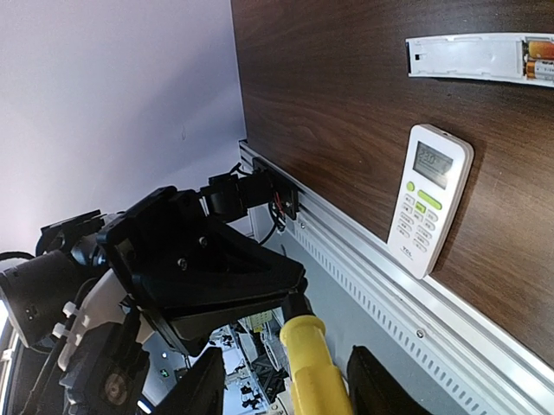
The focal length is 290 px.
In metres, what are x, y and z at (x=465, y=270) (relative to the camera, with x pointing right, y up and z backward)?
(0.159, -0.056, -0.215)

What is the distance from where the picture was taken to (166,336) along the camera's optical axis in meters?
0.164

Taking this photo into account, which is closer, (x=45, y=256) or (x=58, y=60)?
(x=45, y=256)

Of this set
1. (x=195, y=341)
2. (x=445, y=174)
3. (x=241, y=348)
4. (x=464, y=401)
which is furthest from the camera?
(x=241, y=348)

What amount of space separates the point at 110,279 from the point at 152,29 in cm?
60.6

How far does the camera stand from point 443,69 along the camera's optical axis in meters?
0.162

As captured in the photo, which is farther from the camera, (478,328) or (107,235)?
(478,328)

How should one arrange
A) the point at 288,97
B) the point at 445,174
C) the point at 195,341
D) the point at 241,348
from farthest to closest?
the point at 241,348 > the point at 288,97 > the point at 445,174 > the point at 195,341

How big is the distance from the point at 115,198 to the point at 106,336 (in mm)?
629

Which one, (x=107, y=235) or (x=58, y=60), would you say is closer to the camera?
(x=107, y=235)

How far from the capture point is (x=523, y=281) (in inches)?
6.34

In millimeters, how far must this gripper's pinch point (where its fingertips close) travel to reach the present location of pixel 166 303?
78

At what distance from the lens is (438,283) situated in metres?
0.250

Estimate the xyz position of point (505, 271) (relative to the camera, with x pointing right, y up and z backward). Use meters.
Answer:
(0.172, -0.051, -0.176)

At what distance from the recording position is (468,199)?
198 mm

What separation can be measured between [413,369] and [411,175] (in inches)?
9.92

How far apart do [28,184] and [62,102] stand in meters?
0.222

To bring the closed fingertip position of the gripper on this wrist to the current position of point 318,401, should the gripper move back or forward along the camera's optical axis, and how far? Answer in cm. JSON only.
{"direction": "back", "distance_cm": 1.8}

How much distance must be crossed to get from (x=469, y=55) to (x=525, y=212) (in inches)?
4.35

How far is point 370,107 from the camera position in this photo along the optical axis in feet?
0.905

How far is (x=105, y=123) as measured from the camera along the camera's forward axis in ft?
1.866

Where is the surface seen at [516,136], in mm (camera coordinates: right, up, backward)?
(154, 45, -146)

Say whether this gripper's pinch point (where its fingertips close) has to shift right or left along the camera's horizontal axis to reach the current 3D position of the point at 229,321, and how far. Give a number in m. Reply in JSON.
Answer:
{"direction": "left", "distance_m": 0.029}

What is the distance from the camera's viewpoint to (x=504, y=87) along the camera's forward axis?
0.143 m

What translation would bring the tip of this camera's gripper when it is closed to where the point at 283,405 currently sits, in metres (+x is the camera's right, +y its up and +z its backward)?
(0.006, -0.626, -0.751)

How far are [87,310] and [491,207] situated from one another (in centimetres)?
26.8

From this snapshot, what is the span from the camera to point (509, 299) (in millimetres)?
175
